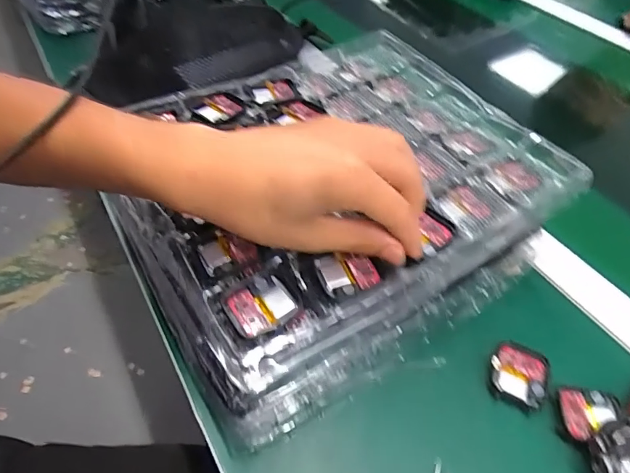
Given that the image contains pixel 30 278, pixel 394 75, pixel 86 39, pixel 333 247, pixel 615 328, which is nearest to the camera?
pixel 333 247

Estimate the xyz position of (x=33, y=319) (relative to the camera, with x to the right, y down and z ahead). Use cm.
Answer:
(-68.6, 20.3, 110.4)

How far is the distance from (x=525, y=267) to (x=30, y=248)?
130.6 centimetres

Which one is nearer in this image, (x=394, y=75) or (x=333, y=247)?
(x=333, y=247)

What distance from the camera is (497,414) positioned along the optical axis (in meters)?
0.313

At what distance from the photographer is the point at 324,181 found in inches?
8.98

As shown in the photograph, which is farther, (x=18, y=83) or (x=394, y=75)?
(x=394, y=75)

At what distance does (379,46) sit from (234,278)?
0.313 m

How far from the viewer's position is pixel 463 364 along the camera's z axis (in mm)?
328

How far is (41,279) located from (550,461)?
4.162 feet

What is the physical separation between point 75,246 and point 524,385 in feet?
4.103

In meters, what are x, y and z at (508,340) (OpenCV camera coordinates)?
(0.144, 0.078, 0.337)

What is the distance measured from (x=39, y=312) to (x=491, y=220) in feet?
3.769

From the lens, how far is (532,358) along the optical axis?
0.330m

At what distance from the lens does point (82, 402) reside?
1.004 meters

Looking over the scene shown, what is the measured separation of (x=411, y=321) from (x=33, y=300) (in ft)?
3.697

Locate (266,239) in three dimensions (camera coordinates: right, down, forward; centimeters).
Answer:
(-2.8, 0.2, 26.2)

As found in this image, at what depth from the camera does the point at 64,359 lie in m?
1.054

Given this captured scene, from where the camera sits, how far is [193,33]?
0.493 meters

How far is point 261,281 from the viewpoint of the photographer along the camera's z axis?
0.278m

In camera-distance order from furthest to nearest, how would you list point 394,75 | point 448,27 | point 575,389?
point 448,27
point 394,75
point 575,389

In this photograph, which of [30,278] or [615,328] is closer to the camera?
[615,328]

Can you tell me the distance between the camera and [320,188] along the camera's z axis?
23.1cm
